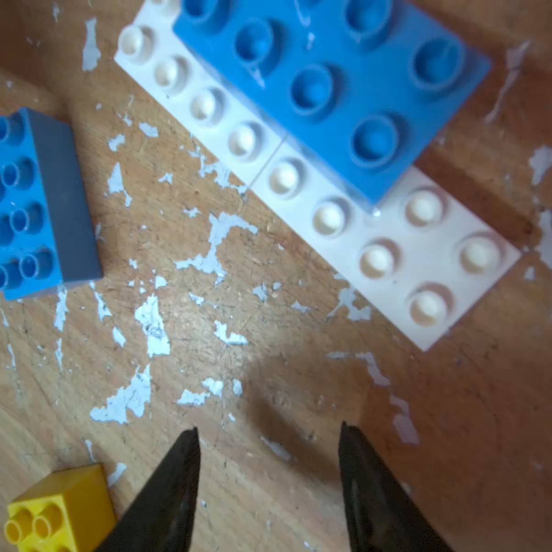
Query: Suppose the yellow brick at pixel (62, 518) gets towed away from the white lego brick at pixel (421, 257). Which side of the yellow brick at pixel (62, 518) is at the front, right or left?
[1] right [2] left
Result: [2] left
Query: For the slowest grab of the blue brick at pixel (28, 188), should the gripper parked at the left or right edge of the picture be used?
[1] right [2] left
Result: [1] right
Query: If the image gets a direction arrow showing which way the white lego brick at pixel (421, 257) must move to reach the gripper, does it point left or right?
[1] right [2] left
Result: [2] left
